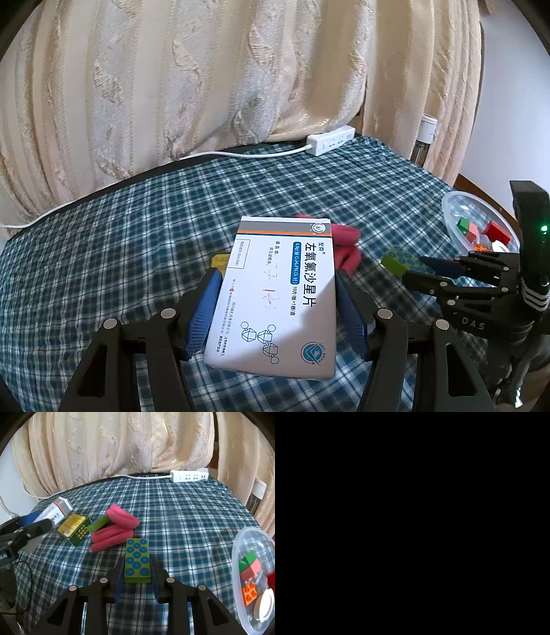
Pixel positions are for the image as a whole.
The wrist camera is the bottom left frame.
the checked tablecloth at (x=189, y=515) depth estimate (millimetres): 217
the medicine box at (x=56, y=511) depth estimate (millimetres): 113
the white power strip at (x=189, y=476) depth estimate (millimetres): 333
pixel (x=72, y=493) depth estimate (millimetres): 429
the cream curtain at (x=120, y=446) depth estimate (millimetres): 318
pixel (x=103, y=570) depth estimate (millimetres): 155
